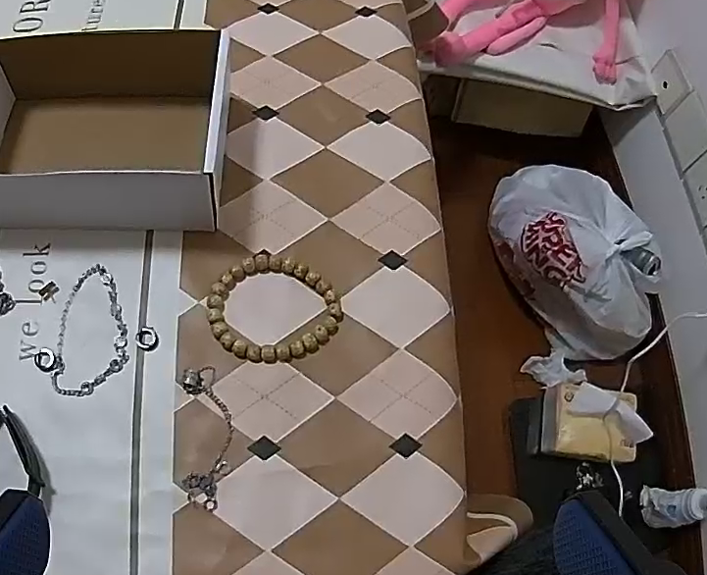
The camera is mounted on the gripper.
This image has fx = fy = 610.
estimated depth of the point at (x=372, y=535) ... 33 cm
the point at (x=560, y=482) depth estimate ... 77 cm
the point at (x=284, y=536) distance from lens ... 32 cm
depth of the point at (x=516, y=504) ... 44 cm
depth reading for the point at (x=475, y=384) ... 83 cm
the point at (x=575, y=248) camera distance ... 73 cm
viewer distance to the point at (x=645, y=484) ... 78 cm
